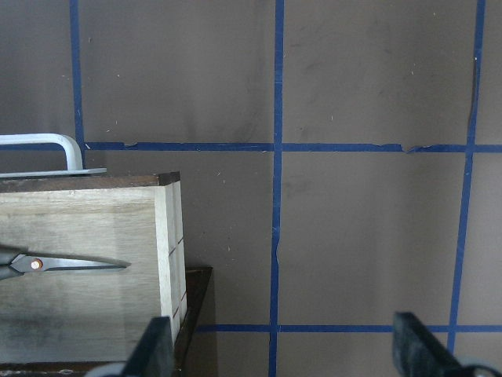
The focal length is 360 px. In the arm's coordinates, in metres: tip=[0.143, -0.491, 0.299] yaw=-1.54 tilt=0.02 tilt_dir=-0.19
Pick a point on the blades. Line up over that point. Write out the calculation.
Blades: pixel (70, 265)
Spot straight below the gripper: (263, 216)
Gap right in the picture ≈ -0.185 m
Gap up in the picture ≈ -0.023 m
Picture right, in the arm's axes = (cos(yaw), sin(yaw)) = (cos(-1.54), sin(-1.54)) = (0.031, -1.000)
Picture up, in the arm's axes = (-sin(yaw), cos(yaw)) = (1.000, 0.031)
Move = gap right × picture right + gap up × picture up = -0.185 × (0.031, -1.000) + (-0.023) × (1.000, 0.031) = (-0.029, 0.184) m
New position = tip + move = (0.143, -0.491) + (-0.029, 0.184) = (0.114, -0.307) m
Length of the move = √((-0.029)² + 0.184²) = 0.186 m
Already lined up (within 0.02 m)? 0.186 ≥ 0.02, so no
